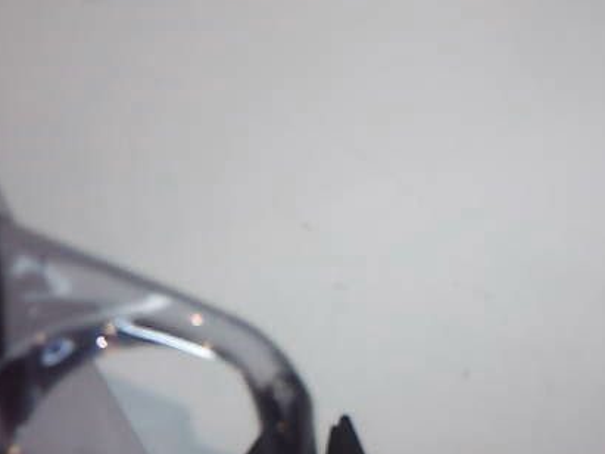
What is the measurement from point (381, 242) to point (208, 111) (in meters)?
0.083

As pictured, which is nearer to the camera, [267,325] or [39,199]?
[267,325]

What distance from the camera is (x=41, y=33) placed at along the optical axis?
271 mm

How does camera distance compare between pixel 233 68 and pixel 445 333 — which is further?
pixel 233 68

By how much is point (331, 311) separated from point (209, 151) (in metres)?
0.074

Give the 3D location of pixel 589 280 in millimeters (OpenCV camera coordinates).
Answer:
(80, 15, 181)

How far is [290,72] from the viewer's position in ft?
0.809

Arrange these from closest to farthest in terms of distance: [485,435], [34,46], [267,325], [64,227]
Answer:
[485,435] → [267,325] → [64,227] → [34,46]

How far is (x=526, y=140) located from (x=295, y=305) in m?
0.096

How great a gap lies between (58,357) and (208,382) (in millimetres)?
40

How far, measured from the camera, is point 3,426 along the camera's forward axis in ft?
0.560

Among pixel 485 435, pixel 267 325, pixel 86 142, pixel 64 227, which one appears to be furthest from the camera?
pixel 86 142

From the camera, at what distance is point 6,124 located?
0.785 feet

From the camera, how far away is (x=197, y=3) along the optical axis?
27.8 centimetres

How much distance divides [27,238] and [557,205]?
15.8 centimetres

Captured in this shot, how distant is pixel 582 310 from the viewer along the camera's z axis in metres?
0.176

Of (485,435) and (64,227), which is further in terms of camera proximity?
(64,227)

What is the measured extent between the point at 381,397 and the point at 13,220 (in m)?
0.123

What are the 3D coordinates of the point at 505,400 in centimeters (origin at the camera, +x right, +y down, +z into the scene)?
(5.0, 4.2, 16.3)

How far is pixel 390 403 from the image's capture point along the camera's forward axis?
0.166m

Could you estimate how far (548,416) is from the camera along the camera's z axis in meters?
0.160

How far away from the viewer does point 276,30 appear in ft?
0.865

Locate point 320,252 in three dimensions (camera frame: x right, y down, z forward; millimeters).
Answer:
(5, 7, 195)
